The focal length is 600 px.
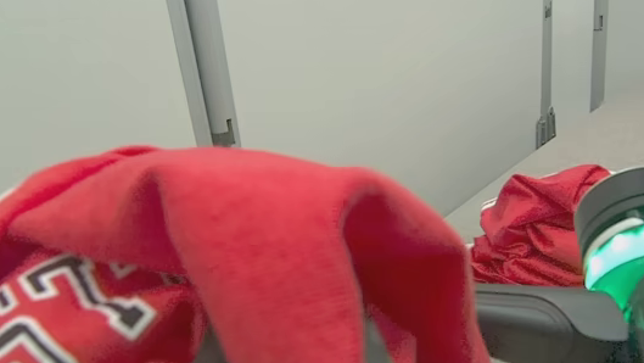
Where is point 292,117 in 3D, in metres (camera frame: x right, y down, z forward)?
(-0.041, -0.088, 0.825)

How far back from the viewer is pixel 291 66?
31.89 inches

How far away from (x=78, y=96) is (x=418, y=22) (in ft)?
2.000

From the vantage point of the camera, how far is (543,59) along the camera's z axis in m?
1.402

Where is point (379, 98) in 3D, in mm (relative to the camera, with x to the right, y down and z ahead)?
(89, -133, 961)

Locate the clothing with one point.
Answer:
(74,362)

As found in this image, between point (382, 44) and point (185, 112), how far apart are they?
1.267 feet

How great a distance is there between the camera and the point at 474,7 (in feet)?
3.729

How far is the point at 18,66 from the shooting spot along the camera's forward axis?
0.540m

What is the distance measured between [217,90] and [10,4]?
25.4 centimetres

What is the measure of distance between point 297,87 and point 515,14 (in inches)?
25.75

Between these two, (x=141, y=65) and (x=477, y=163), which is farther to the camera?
(x=477, y=163)

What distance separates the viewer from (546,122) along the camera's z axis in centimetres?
147.2

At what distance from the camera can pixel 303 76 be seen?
2.726 feet

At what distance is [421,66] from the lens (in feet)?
3.400

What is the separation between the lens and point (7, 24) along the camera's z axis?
52.7 cm

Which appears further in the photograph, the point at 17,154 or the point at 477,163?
the point at 477,163
